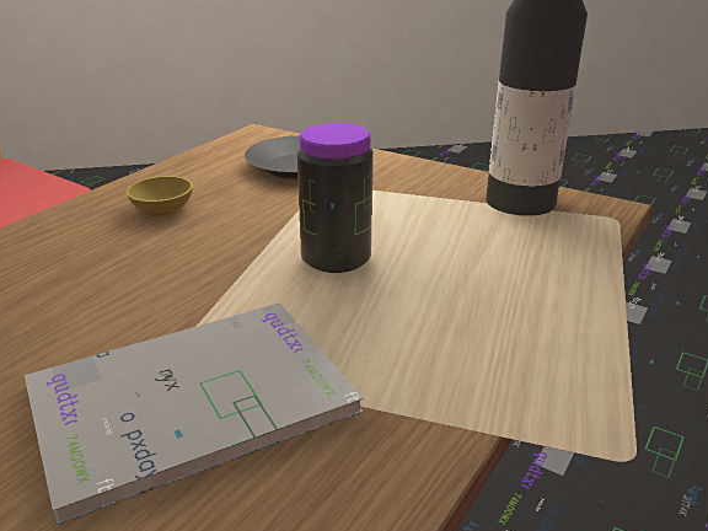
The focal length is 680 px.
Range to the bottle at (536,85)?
784 millimetres
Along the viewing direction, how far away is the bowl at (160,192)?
899 millimetres
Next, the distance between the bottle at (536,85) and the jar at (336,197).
279 millimetres
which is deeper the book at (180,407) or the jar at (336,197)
the jar
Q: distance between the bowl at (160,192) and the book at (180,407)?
450 millimetres
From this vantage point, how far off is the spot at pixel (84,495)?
443 millimetres
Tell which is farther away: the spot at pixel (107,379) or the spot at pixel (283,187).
the spot at pixel (283,187)
